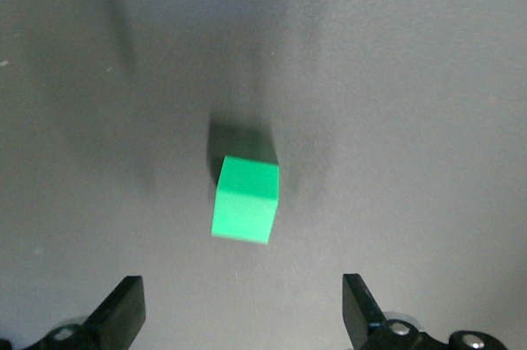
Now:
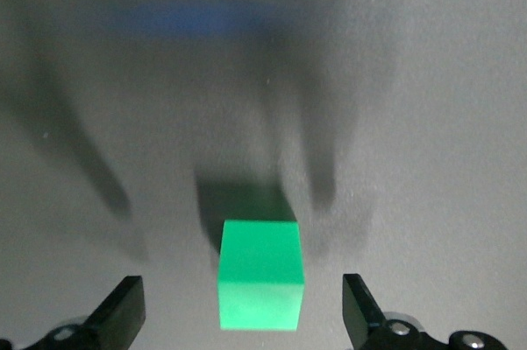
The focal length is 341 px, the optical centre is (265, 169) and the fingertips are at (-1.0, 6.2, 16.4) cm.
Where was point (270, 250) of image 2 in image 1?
[256, 178]
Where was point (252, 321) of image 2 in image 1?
[237, 229]
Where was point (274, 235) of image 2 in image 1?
[260, 171]
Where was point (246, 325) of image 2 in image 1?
[231, 233]
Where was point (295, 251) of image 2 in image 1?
[274, 181]
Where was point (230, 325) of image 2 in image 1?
[218, 231]
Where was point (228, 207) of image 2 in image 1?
[229, 146]
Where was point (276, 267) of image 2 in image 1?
[258, 187]
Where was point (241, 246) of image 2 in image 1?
[235, 174]
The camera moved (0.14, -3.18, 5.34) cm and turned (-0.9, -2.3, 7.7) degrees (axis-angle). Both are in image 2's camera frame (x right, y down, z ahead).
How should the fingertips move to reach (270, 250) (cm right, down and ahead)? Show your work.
In image 1: (256, 178)
Lens distortion: small
Without the rotation = (256, 178) rotated by (0.9, 2.3, -7.7) degrees = (271, 173)
Parallax in y = 173 - 250 = -77 px
Pixels from centre = 173 - 169 = 4 px
Depth = (focal length * move down - pixels from centre * move ahead) / parallax = (341 * (-3.18) - 4 * 5.34) / (-77) = (-1084.38 - 21.36) / (-77) = -1105.74 / (-77) = 14.4 cm
Right of the camera = (x - centre x) * depth / focal length = (270 - 265) * 14.4 / 341 = 0.2 cm
Down from the camera = (y - centre y) * depth / focal length = (250 - 169) * 14.4 / 341 = 3.4 cm
Offset = (right, down, depth) - fingertips = (0.2, 3.4, 14.4) - (-1.0, 6.2, 16.4) = (1.2, -2.8, -2.0) cm
Between the fingers? no
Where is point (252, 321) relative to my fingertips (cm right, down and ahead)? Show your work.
In image 1: (237, 229)
Lens distortion: small
Without the rotation = (237, 229) rotated by (0.9, 2.3, -7.7) degrees = (259, 226)
Parallax in y = 226 - 321 = -95 px
Pixels from centre = 226 - 169 = 57 px
Depth = (focal length * move down - pixels from centre * move ahead) / parallax = (341 * (-3.18) - 57 * 5.34) / (-95) = (-1084.38 - 304.38) / (-95) = -1388.76 / (-95) = 14.6 cm
Right of the camera = (x - centre x) * depth / focal length = (252 - 265) * 14.6 / 341 = -0.6 cm
Down from the camera = (y - centre y) * depth / focal length = (321 - 169) * 14.6 / 341 = 6.5 cm
Offset = (right, down, depth) - fingertips = (-0.6, 6.5, 14.6) - (-1.0, 6.2, 16.4) = (0.4, 0.3, -1.8) cm
Between the fingers? yes
